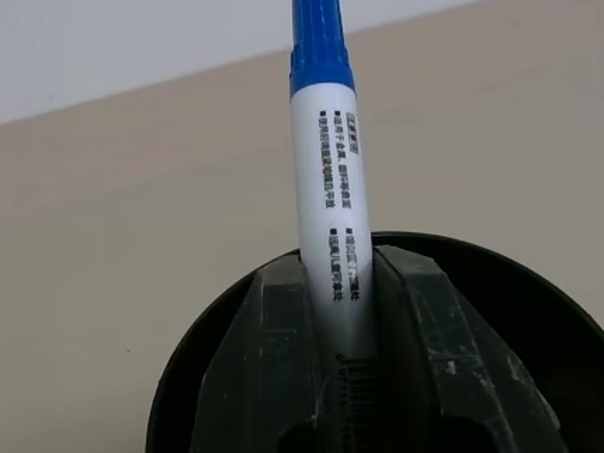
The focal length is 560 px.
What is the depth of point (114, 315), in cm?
28.9
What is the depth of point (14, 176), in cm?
41.9
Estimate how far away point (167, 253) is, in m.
0.323
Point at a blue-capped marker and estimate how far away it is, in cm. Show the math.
Position in the image: (333, 217)
Endpoints: (302, 258), (372, 251)
Apparent span = sqrt((372 - 302)^2 + (258 - 251)^2) = 70 px
True span: about 1.2 cm
Depth = focal length * true span / apparent span = 560 * 1.2 / 70 = 9.6 cm
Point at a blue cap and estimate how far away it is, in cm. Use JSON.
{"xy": [318, 52], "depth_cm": 11.1}
